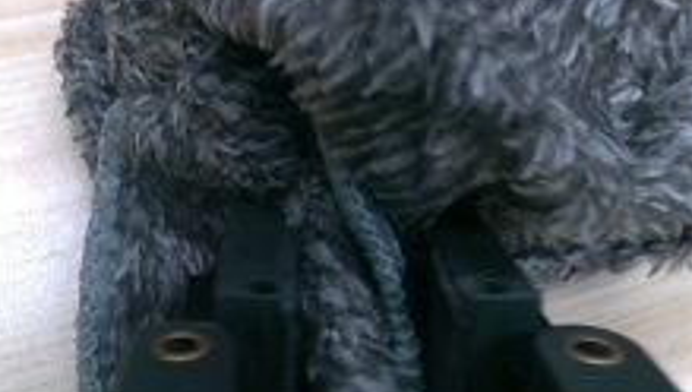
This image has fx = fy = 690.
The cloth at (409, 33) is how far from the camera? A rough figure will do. about 8 centimeters
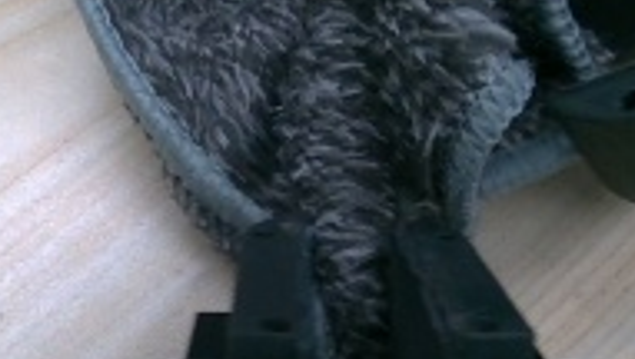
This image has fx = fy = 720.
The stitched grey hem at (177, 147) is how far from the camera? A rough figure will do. about 10 centimeters
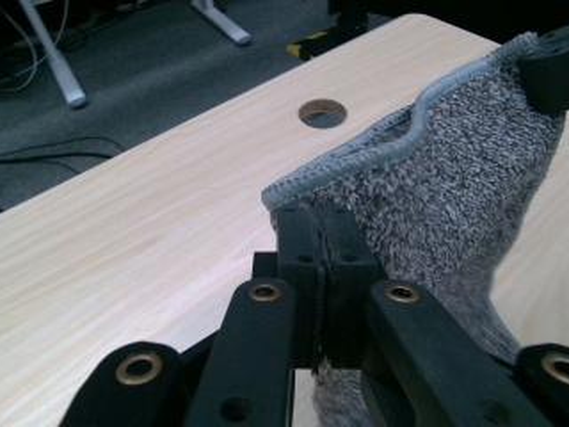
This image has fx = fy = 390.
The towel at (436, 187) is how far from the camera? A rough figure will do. about 12 centimeters
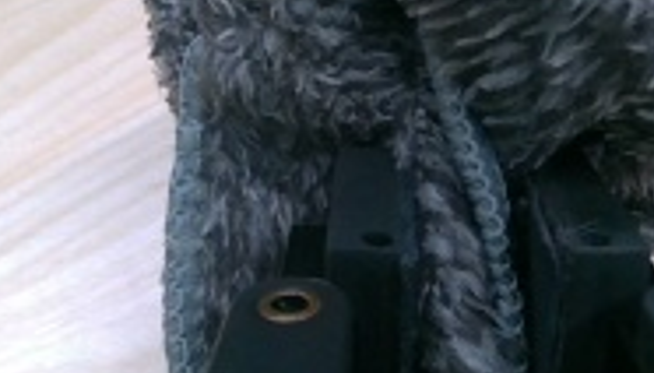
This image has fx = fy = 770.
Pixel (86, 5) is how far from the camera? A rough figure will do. about 25 centimeters
